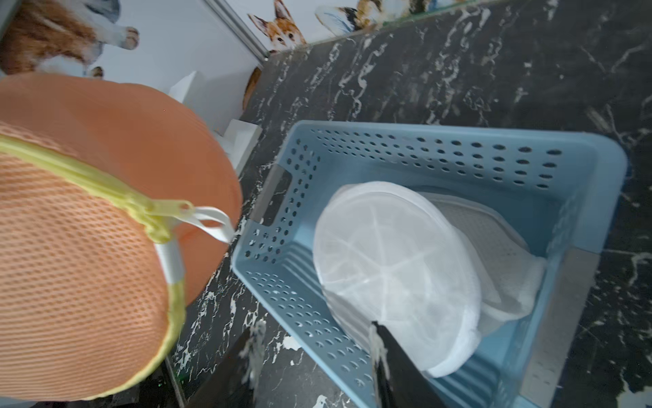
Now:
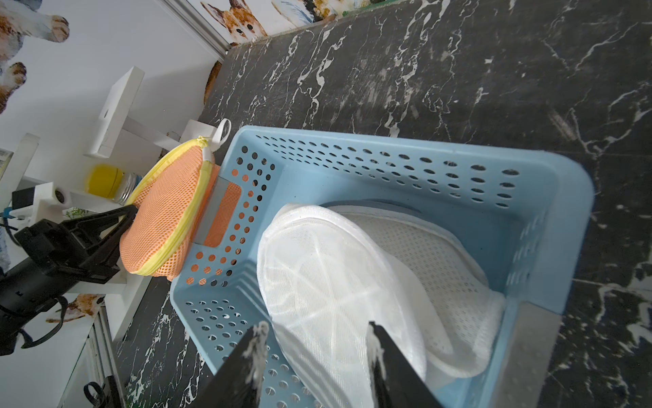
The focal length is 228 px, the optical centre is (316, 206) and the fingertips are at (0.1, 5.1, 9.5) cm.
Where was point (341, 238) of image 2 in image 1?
[402, 207]
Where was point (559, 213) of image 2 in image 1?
[598, 184]
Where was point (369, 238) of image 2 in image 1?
[432, 205]
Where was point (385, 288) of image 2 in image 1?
[443, 248]
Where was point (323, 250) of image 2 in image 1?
[380, 220]
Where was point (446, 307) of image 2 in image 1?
[493, 269]
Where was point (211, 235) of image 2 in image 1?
[266, 215]
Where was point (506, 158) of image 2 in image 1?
[551, 139]
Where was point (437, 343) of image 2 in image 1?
[487, 295]
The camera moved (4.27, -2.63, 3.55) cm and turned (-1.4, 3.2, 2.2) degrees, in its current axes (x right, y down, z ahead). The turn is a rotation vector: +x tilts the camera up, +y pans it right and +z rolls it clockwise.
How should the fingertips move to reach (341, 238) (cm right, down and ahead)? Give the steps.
In image 1: (402, 207)
Lens distortion: small
Corrected for the turn = (402, 207) rotated by (1.4, -3.2, -2.2) degrees = (388, 198)
Parallax in x = 388 − 341 = 47 px
Pixels from centre = 388 − 316 = 72 px
Depth = (focal length × move right − pixels from centre × move ahead) ÷ parallax = (228 × 4.27 − 72 × 3.55) ÷ 47 = (973.56 − 255.6) ÷ 47 = 717.96 ÷ 47 = 15.3 cm
Right of the camera = (x − centre x) × depth ÷ focal length = (341 − 316) × 15.3 ÷ 228 = 1.7 cm
Down from the camera = (y − centre y) × depth ÷ focal length = (238 − 206) × 15.3 ÷ 228 = 2.1 cm
From the fingertips = (right, down, depth) − fingertips = (1.7, 2.1, 15.3) − (0.1, 5.1, 9.5) = (1.6, -3.0, 5.8) cm
Between the fingers? no
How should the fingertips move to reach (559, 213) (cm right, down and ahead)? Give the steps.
In image 1: (598, 184)
Lens distortion: small
Corrected for the turn = (598, 184) rotated by (1.4, -3.2, -2.2) degrees = (568, 170)
Parallax in y = 170 − 213 = -43 px
Pixels from centre = 170 − 206 = -36 px
Depth = (focal length × move down − pixels from centre × move ahead) ÷ parallax = (228 × (-2.63) − (-36) × 3.55) ÷ (-43) = (-599.64 − (-127.8)) ÷ (-43) = -471.84 ÷ (-43) = 11.0 cm
Right of the camera = (x − centre x) × depth ÷ focal length = (559 − 316) × 11.0 ÷ 228 = 11.7 cm
Down from the camera = (y − centre y) × depth ÷ focal length = (213 − 206) × 11.0 ÷ 228 = 0.3 cm
From the fingertips = (right, down, depth) − fingertips = (11.7, 0.3, 11.0) − (0.1, 5.1, 9.5) = (11.6, -4.8, 1.5) cm
Between the fingers? no
